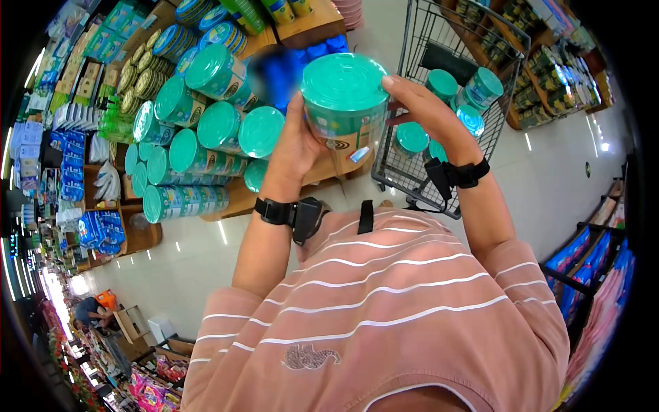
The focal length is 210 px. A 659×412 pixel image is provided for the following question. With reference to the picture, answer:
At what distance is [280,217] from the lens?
32.5 centimetres

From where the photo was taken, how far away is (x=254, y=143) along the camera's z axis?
20.02 inches

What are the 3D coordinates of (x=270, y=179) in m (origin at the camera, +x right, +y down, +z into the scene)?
(-0.071, -0.037, 0.312)

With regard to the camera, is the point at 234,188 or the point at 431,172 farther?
the point at 234,188

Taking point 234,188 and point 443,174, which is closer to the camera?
point 443,174

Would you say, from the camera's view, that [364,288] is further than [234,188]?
No

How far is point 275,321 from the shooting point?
18.4 centimetres

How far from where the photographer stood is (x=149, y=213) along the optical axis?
0.580 m

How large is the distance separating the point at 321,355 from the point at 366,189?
1204mm

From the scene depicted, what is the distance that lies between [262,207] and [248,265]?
0.316ft

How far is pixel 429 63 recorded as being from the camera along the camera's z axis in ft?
2.181

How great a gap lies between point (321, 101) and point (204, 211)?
0.764 meters

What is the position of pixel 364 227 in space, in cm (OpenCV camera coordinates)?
(7.9, 3.8, 35.2)

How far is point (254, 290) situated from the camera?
12.32 inches

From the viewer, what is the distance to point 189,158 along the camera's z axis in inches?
20.90

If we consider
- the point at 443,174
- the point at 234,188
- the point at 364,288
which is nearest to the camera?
the point at 364,288

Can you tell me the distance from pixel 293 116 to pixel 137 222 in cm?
226.7

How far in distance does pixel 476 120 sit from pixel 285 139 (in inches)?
30.69

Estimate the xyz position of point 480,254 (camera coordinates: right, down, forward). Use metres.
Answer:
(0.287, 0.089, 0.283)

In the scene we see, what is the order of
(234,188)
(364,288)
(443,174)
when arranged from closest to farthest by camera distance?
(364,288) < (443,174) < (234,188)

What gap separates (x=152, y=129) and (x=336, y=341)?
2.208ft

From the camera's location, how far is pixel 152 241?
5.443ft

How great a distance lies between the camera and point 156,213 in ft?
1.871
